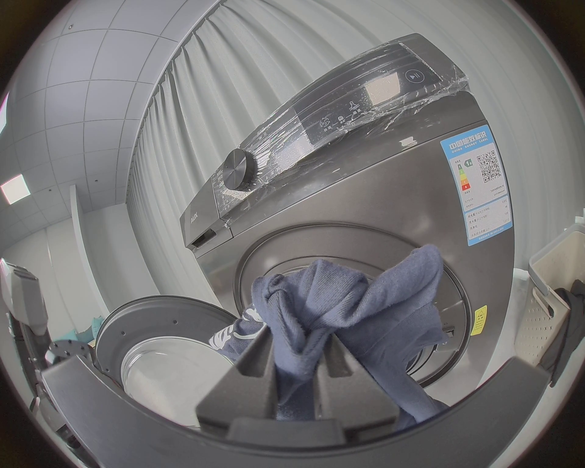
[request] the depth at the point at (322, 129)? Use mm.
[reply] 145
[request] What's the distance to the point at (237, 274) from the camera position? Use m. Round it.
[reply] 0.31
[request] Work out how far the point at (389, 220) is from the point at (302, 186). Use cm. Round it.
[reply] 10
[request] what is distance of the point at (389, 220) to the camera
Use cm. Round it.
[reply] 15
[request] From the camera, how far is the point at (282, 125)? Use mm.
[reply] 171
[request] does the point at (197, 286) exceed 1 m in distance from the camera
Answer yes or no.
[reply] yes
